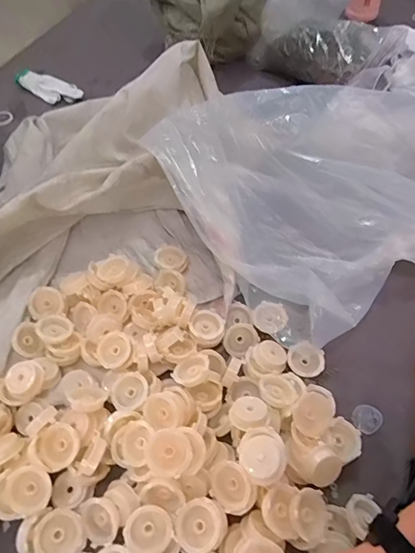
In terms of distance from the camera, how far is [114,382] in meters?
0.583

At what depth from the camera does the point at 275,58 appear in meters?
1.088

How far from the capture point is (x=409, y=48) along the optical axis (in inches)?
40.19

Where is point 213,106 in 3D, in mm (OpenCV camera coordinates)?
(11, -319, 752)

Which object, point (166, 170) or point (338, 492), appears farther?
point (166, 170)

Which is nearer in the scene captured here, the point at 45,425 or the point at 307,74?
the point at 45,425

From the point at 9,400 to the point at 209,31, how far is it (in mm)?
971

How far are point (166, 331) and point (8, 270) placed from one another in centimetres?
31.2

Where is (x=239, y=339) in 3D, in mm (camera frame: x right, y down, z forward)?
(50, 100, 636)

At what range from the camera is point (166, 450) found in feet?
1.592

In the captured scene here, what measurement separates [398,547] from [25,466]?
41.7 cm

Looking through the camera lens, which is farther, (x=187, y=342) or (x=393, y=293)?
(x=393, y=293)

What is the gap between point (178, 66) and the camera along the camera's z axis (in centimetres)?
78.2

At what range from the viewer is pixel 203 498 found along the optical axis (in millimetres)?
480

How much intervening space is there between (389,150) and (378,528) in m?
0.661

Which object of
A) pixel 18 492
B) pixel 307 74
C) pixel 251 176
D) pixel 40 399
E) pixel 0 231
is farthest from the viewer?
pixel 307 74

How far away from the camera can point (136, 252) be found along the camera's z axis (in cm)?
72.5

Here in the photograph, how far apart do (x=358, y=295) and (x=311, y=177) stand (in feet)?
0.717

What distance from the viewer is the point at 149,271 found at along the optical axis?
2.289ft

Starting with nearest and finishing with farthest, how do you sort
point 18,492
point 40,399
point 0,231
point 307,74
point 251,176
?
point 18,492 < point 40,399 < point 0,231 < point 251,176 < point 307,74

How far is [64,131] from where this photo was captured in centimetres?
87.6

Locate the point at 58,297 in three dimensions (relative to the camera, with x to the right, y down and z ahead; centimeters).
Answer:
(-24.4, 3.4, 65.5)

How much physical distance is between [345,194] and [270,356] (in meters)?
0.312
